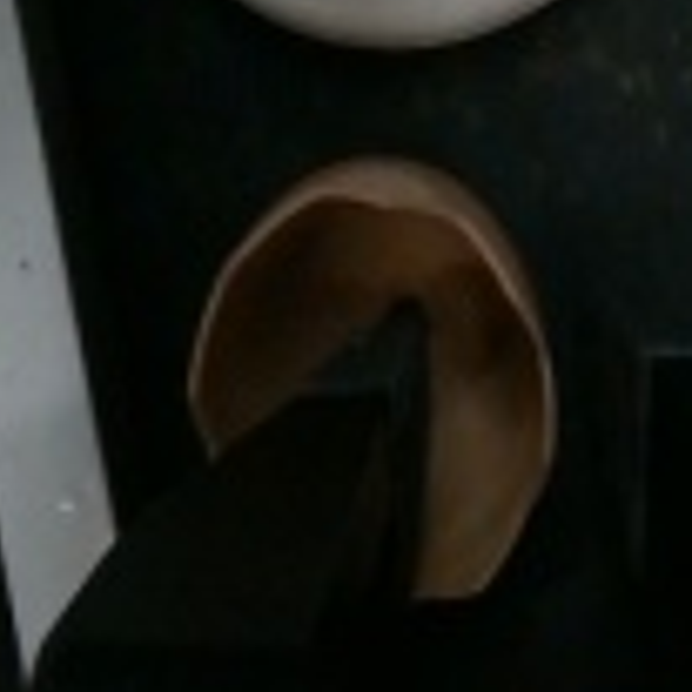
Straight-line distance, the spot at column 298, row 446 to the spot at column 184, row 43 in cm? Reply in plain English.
The real-world distance between the spot at column 298, row 446 and the spot at column 184, row 43 is approximately 7.1 centimetres.

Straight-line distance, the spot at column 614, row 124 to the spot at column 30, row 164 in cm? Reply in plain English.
The real-world distance between the spot at column 614, row 124 and the spot at column 30, row 164 is approximately 7.7 centimetres.

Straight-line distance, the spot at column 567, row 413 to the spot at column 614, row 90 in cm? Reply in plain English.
The real-world distance between the spot at column 567, row 413 and the spot at column 614, row 90 is approximately 3.5 centimetres.

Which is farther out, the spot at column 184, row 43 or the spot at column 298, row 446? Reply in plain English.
Seen from the camera, of the spot at column 184, row 43 and the spot at column 298, row 446 the further one is the spot at column 184, row 43.

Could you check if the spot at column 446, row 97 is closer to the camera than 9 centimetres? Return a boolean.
false

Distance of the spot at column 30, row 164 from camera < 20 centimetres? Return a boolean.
true

